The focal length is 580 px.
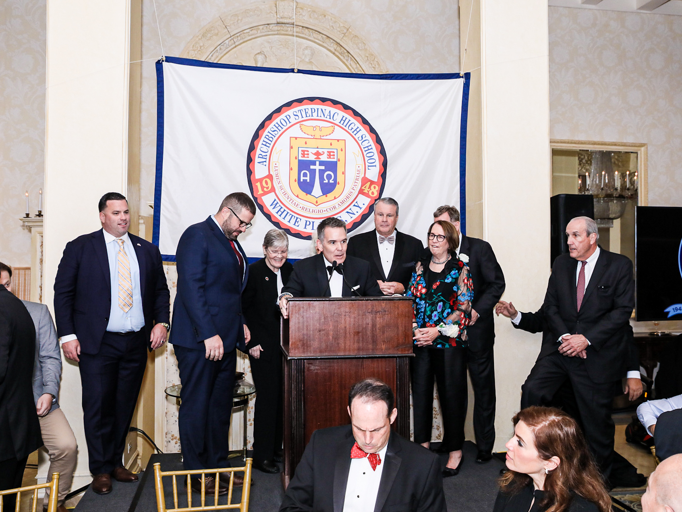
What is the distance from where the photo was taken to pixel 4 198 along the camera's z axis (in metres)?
5.76

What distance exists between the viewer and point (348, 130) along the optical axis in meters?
4.47

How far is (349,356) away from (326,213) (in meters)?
1.75

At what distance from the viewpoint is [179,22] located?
530 centimetres

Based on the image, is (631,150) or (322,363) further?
(631,150)

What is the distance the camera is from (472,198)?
4699 mm

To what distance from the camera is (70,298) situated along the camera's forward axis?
3.57 m

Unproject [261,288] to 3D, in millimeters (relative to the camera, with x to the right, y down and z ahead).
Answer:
(-553, 229, 4049)

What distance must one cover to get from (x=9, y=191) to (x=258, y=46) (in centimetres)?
283

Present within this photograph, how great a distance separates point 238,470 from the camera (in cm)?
202

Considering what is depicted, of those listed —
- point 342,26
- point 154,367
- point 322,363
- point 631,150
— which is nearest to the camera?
point 322,363

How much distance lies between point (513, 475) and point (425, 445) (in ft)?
6.40

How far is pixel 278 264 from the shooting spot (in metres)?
4.04

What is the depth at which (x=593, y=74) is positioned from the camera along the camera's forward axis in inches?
256

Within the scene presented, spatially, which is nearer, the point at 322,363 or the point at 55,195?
the point at 322,363

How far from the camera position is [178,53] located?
17.4 ft

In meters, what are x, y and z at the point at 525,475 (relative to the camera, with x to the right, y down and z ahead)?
(0.64, 0.76, 2.00)

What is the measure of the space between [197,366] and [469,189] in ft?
8.59

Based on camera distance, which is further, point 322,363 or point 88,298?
point 88,298

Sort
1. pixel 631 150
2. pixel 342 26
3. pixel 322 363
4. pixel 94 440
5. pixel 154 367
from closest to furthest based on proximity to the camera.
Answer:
1. pixel 322 363
2. pixel 94 440
3. pixel 154 367
4. pixel 342 26
5. pixel 631 150

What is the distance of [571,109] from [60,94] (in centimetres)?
519

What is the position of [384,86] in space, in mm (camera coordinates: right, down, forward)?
(336, -1318, 4508)

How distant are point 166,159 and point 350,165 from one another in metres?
1.36
